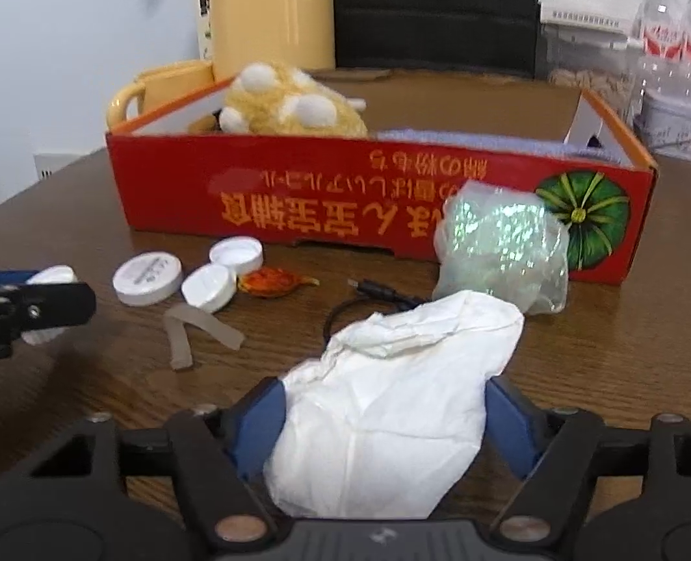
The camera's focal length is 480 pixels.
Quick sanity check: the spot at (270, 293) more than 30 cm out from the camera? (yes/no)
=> no
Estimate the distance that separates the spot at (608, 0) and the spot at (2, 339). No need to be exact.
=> 70 cm
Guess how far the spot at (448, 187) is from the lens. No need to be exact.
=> 24 cm
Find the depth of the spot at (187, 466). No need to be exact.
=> 7 cm
